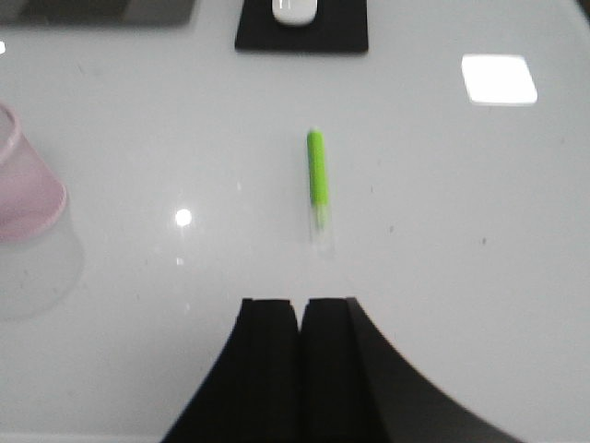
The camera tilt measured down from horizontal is 58°.
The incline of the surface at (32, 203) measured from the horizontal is 89°.
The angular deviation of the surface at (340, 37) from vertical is 89°.
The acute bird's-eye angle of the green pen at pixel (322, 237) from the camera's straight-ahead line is 2°.
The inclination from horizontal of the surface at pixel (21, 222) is 89°.
